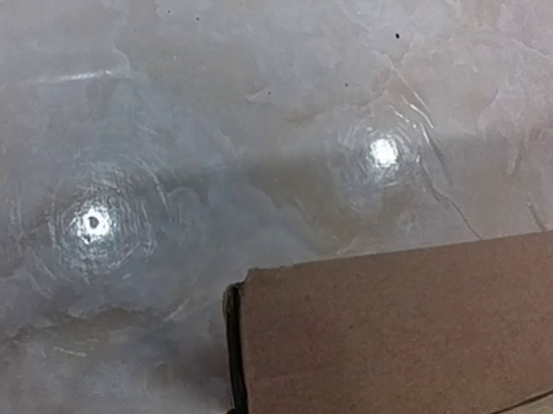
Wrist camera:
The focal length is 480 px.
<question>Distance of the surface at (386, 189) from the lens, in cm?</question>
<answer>21.8 centimetres.</answer>
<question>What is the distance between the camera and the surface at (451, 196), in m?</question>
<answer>0.226 metres.</answer>
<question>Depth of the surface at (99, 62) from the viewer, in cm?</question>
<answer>19.7 centimetres.</answer>
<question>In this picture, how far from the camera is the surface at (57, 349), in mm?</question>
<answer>170 millimetres.</answer>
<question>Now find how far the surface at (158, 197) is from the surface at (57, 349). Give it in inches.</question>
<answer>3.0 inches.</answer>
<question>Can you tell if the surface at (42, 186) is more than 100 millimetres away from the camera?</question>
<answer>Yes.</answer>
